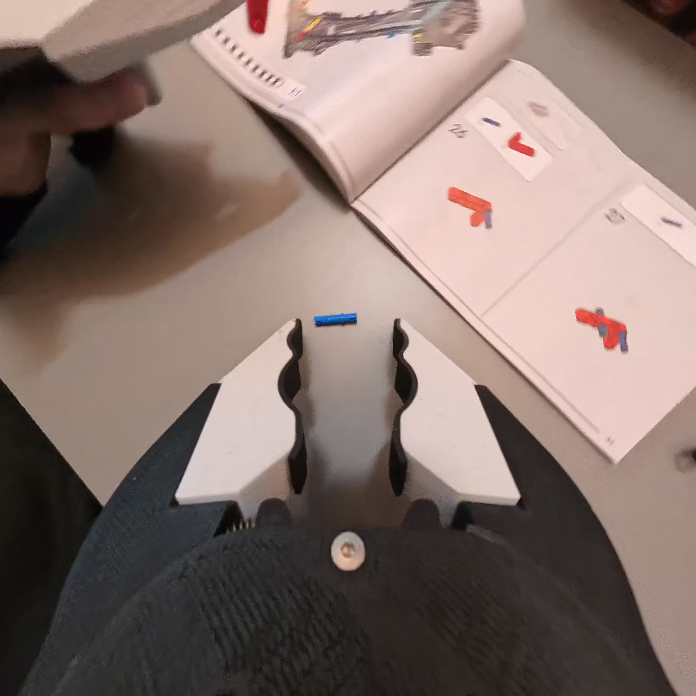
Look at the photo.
1. How far away does the small blue pin at (335, 320) sit from the point where this was shot?
[A] 16.4 cm
[B] 29.9 cm
A
2. Quick sanity check: pixel (576, 348) more than 7 cm out from the camera?
[A] No
[B] Yes
B
3. From this vantage point, how far off is the booklet at (508, 245)?
[A] 16.2 cm
[B] 27.1 cm
A
4. What is the depth value of pixel (330, 179)?
[A] 67.3 cm
[B] 17.6 cm
[C] 34.4 cm
[D] 131.4 cm
B
5. Please determine how far apart the booklet at (508, 245) and the small blue pin at (335, 320) are.
[A] 10.5 cm
[B] 18.4 cm
A
6. What's the range from the camera to pixel (305, 91)?
[A] 16.2 cm
[B] 11.4 cm
A
7. Hey, which is nearer the camera, pixel (641, 278) or pixel (79, 95)?
[A] pixel (641, 278)
[B] pixel (79, 95)
B
8. Check whether the distance from the camera to pixel (538, 208) is below 10 cm.
[A] No
[B] Yes
A
